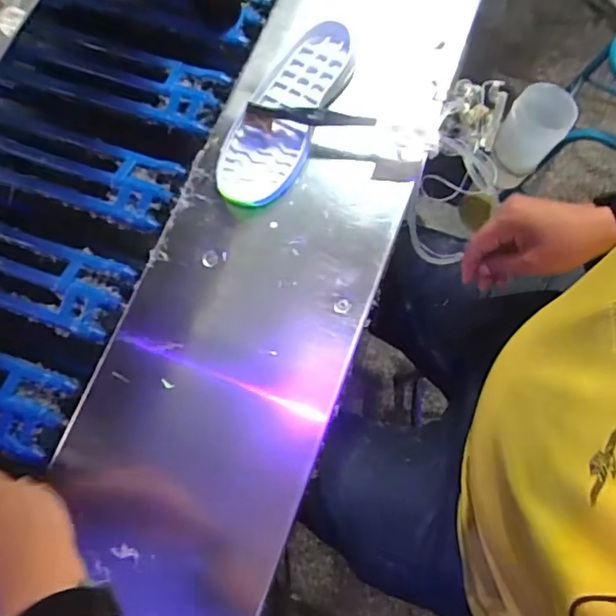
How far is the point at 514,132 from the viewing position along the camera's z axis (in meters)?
0.66

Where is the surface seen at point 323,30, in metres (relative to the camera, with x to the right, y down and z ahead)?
(0.018, -0.324, 0.629)

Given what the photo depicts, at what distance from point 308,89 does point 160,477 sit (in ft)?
1.67

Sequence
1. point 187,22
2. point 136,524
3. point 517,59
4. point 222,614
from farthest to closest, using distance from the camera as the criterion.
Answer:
point 517,59
point 187,22
point 136,524
point 222,614

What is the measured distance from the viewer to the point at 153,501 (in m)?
0.66

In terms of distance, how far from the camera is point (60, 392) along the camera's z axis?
581 millimetres

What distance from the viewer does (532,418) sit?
0.35 meters

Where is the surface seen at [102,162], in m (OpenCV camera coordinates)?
(-0.255, -0.181, 0.666)

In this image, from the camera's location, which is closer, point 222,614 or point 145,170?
point 222,614

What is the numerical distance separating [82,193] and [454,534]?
566 millimetres

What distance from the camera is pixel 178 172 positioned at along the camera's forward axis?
25.63 inches

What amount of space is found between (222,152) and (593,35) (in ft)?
4.07

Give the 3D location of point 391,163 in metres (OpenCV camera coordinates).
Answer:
(0.094, -0.162, 0.605)

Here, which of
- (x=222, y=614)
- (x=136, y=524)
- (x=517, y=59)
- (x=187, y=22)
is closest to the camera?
(x=222, y=614)

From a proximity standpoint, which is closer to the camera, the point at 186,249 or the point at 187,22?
the point at 186,249

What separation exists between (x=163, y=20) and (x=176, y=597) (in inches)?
27.33

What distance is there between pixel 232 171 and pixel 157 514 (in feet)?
1.37

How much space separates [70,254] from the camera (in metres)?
0.63

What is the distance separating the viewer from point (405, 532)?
565 millimetres

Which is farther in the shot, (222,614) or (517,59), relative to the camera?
(517,59)

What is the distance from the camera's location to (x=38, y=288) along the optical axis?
24.33 inches

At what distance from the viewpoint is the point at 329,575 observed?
1.12 metres

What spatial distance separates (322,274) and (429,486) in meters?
0.25
